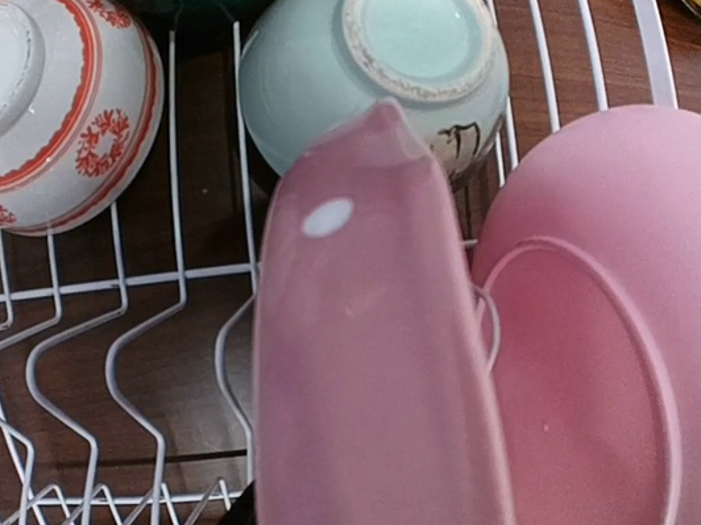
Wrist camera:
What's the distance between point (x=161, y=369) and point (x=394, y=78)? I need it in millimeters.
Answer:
roughly 169 mm
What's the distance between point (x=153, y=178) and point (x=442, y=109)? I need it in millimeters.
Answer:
roughly 137 mm
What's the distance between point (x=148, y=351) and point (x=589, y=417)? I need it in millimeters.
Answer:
roughly 190 mm
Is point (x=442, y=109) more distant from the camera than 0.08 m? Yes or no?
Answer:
yes
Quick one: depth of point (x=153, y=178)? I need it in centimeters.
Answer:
roughly 19.5 cm
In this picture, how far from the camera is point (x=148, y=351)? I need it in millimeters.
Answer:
roughly 199 mm
